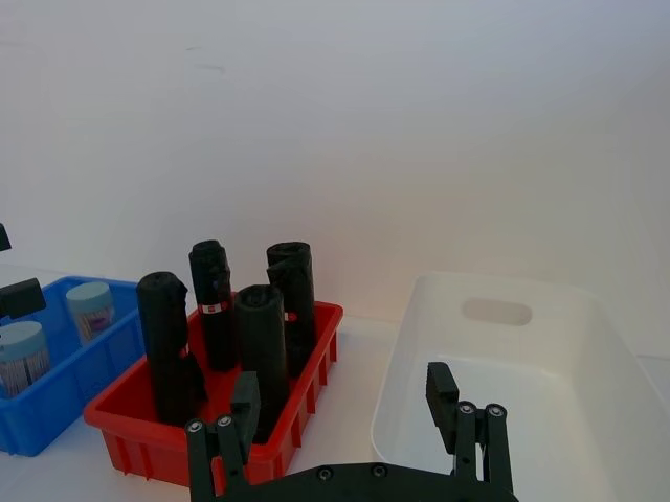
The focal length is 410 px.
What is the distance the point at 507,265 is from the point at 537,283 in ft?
0.24

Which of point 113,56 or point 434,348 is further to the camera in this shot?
point 113,56

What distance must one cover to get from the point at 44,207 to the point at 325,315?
0.56 metres

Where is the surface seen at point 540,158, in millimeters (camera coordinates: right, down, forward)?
(240, -108, 475)

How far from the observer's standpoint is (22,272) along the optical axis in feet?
2.51

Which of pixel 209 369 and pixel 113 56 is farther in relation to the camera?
pixel 113 56

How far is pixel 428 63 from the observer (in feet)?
1.55

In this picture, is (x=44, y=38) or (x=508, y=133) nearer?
(x=508, y=133)

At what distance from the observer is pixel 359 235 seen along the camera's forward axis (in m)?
0.58

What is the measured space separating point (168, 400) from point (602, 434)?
40.3cm

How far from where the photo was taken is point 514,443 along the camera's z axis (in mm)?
391

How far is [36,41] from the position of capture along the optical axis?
604mm

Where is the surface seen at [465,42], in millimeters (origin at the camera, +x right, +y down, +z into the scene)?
(146, -232, 454)

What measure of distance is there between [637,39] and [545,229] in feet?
0.70

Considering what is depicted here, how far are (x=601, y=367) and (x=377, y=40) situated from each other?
0.42 meters

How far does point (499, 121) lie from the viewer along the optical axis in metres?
0.47

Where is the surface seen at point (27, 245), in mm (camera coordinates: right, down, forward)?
(-574, -12, 768)

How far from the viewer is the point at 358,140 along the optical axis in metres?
0.53

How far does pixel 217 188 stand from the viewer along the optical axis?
2.003ft

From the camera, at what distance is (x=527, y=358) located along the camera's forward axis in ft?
1.60

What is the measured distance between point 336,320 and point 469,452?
0.36 m

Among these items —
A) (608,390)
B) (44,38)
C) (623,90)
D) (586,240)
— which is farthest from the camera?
(44,38)

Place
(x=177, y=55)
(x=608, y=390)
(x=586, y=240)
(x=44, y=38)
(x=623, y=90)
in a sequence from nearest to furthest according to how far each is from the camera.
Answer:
1. (x=608, y=390)
2. (x=623, y=90)
3. (x=586, y=240)
4. (x=177, y=55)
5. (x=44, y=38)
